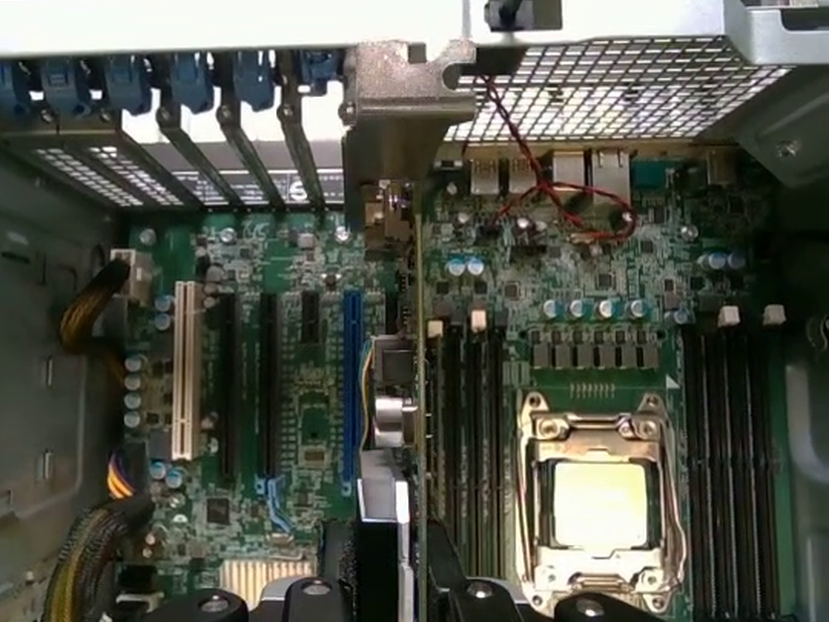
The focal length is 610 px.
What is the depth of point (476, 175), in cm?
28.7
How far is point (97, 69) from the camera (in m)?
0.195
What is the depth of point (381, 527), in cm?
11.7
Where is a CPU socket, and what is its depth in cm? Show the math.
Position in the image: (599, 527)
Endpoints: (516, 502), (677, 502)
Size in pixels = 677 - 516 = 161 px
Actual size ~ 7.5 cm
Depth = focal length * actual size / size in pixels = 610 * 7.5 / 161 = 28.4 cm
